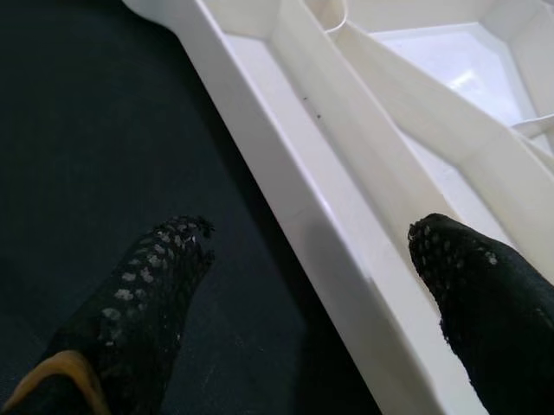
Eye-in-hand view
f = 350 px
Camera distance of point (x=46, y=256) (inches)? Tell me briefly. In camera coordinates, point (x=46, y=256) has a depth of 4.4 in.
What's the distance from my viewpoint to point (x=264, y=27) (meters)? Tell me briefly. Point (x=264, y=27) lies at roughly 0.189 m from the camera.
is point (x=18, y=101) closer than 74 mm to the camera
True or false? False.
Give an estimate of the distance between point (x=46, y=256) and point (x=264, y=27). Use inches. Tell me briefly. Point (x=264, y=27) lies at a distance from point (x=46, y=256) of about 6.0 in.
